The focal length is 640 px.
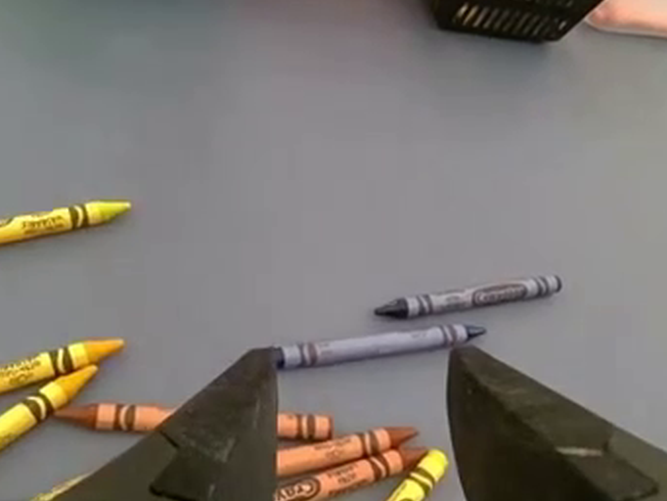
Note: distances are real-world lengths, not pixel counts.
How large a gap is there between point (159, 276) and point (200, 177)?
0.06 m

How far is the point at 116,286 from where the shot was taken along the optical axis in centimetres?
23.2

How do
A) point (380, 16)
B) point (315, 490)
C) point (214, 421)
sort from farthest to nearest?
point (380, 16) > point (315, 490) > point (214, 421)

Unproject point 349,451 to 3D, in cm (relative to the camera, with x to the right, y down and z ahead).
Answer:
(0.5, 6.9, 21.6)

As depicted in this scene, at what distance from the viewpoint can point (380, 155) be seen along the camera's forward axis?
314 millimetres

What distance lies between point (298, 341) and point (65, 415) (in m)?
0.09

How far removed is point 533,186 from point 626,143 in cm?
8.7

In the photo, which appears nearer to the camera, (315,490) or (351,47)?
(315,490)

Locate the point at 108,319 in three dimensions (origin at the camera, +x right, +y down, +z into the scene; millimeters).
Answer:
(-81, 25, 224)

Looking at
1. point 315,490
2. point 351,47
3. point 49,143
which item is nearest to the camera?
point 315,490

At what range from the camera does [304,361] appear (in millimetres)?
233

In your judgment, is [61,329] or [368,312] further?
[368,312]

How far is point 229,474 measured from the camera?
6.7 centimetres

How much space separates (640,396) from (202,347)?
0.610 feet

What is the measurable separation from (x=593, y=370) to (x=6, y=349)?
0.760 ft

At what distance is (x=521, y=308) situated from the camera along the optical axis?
283 mm

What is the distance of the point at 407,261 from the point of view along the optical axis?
0.28 m

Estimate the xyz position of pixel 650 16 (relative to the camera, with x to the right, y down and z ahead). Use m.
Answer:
(0.213, -0.157, 0.444)

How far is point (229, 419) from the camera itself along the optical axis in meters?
0.08

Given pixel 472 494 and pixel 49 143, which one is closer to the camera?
pixel 472 494

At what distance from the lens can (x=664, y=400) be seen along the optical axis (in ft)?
0.90

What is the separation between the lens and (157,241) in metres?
0.25

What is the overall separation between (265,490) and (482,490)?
3.1 centimetres
